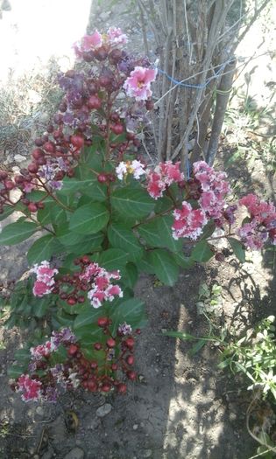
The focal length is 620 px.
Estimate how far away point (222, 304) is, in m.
1.397
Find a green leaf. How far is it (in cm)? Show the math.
Pixel: (132, 202)
Edges: (111, 198), (153, 206)
Size in pixels = √((153 - 111)² + (206 - 198)²) = 43 px
Physical size ≈ 6.3 cm
Distance from the camera = focal length × physical size / size in pixels = 620 × 6.3 / 43 = 90.8 cm
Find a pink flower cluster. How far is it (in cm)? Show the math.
Pixel: (211, 189)
Edges: (204, 161), (219, 218)
Size in pixels = √((219 - 204)² + (218 - 161)²) = 59 px
Physical size ≈ 8.9 cm
Distance from the camera = focal length × physical size / size in pixels = 620 × 8.9 / 59 = 93.5 cm
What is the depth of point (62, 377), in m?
0.988
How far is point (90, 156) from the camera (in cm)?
93.6
